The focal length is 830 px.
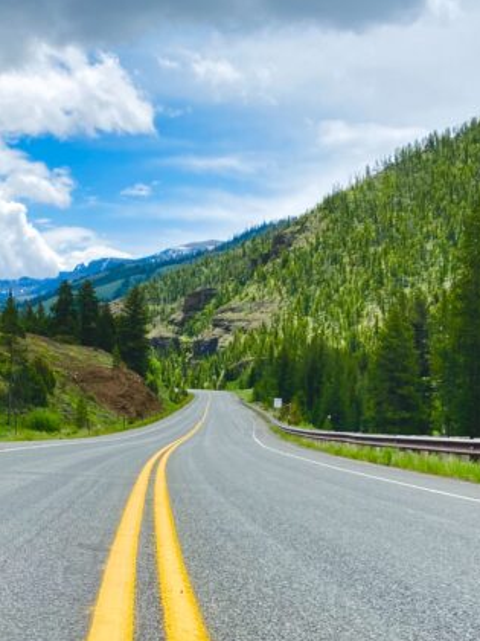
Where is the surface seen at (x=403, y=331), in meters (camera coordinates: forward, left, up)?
(72.05, -13.51, -1.37)

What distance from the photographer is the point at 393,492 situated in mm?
11561

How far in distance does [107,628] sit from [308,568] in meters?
1.88

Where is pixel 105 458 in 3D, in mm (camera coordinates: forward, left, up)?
(18366, 3033, -3126)

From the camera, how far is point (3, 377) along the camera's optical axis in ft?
164

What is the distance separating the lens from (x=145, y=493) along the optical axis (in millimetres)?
9941

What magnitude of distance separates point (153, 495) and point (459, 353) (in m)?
53.5

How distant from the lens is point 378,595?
4141mm

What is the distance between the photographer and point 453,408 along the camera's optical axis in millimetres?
63891

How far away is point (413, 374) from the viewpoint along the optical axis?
7078cm

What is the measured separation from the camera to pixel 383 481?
14029mm

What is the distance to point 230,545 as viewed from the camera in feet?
19.3

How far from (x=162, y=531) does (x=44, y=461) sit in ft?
29.8

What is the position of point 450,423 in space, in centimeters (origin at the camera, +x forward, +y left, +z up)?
(6661, -1646, -838)

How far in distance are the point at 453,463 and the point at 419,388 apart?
56105 mm

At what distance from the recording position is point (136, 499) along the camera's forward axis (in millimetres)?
9091
